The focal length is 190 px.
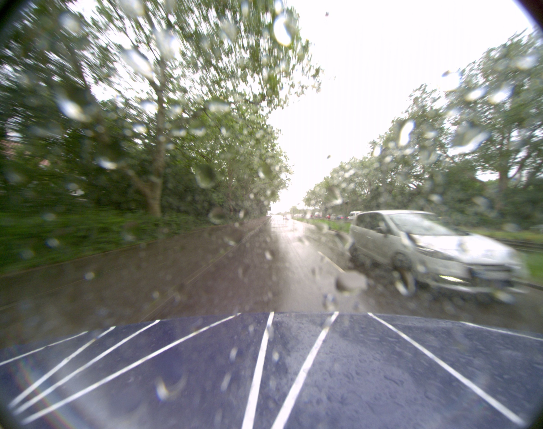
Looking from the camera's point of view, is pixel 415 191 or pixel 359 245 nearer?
pixel 359 245

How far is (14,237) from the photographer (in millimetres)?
4526

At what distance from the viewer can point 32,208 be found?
8557 mm

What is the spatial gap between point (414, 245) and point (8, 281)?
906 cm

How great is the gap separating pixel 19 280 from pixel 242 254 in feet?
19.7

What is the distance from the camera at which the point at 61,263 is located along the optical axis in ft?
18.0

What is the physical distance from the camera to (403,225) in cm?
562

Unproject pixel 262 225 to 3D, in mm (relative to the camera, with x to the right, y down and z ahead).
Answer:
(-1459, 1231, 27316)

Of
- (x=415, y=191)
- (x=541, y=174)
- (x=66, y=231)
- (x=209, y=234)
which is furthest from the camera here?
(x=415, y=191)

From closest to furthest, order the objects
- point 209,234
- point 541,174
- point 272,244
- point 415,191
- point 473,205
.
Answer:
point 272,244 < point 209,234 < point 541,174 < point 473,205 < point 415,191

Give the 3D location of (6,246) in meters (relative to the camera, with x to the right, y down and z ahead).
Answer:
(-6.31, 0.70, 4.52)

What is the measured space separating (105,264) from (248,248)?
17.5 feet

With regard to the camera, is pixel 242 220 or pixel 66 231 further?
pixel 242 220

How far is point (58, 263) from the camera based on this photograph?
541cm

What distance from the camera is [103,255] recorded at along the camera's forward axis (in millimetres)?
6910

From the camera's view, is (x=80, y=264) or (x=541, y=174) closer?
(x=80, y=264)

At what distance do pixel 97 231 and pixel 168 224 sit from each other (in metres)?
4.61

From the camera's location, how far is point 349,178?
173 feet

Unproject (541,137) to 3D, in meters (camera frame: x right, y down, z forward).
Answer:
(25.89, -7.65, 18.38)

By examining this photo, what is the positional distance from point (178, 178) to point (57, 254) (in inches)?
525

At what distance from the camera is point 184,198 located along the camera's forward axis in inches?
712

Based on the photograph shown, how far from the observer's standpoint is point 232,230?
17799mm

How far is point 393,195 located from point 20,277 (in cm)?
5086
